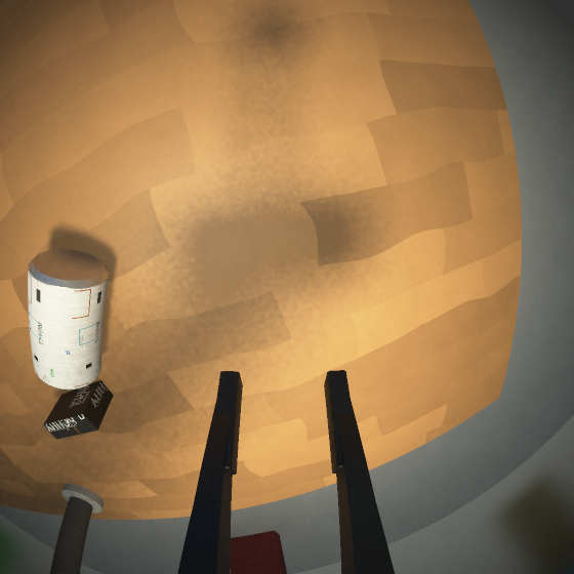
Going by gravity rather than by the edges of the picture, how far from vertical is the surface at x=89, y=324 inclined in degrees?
around 25 deg
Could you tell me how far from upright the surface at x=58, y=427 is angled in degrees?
around 89 deg
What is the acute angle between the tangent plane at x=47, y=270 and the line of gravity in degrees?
around 1 deg
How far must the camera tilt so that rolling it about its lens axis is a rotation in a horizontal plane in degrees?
around 23 deg
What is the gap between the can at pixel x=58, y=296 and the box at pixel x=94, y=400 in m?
around 0.038 m
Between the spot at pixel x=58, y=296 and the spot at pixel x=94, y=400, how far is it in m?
around 0.146 m
